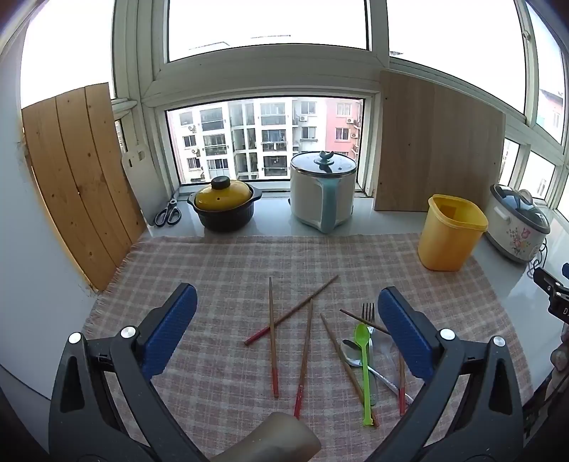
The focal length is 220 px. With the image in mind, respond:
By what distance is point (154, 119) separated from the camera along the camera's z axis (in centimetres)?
54.3

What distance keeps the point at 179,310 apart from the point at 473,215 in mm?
571

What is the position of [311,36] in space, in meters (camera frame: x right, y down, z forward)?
(0.072, -0.516, 0.434)

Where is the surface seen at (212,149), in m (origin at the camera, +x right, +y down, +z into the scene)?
(-0.244, -0.251, 0.676)

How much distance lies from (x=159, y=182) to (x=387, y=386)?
2.612ft

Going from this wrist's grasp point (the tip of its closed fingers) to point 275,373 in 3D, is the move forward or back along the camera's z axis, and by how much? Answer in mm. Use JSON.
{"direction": "forward", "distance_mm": 135}

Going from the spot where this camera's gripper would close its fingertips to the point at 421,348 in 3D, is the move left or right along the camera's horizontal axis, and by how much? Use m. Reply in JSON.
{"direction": "right", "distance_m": 0.051}

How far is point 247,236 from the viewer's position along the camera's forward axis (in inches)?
20.81

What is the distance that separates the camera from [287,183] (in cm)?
71.9

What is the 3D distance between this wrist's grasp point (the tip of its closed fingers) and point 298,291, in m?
0.283

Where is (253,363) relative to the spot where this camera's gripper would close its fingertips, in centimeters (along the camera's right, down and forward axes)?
(-4.8, 17.6, 15.3)

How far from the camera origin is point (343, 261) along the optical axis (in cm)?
45.5

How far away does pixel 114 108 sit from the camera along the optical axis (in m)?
0.388

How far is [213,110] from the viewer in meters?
0.598

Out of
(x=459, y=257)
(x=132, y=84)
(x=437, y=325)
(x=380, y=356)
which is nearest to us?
(x=380, y=356)

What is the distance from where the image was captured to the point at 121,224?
45.7 cm

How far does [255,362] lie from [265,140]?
61.0cm

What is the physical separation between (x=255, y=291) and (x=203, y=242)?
206 millimetres

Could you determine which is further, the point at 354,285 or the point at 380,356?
the point at 354,285

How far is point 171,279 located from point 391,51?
0.870 meters

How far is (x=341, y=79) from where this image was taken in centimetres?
47.7

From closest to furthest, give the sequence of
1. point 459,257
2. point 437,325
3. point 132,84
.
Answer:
point 437,325 < point 459,257 < point 132,84

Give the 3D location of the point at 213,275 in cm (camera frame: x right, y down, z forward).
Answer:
(-15.0, 10.6, 43.0)

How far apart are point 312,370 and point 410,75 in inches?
28.18

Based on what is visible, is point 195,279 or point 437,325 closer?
point 437,325

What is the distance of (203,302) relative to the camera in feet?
1.225
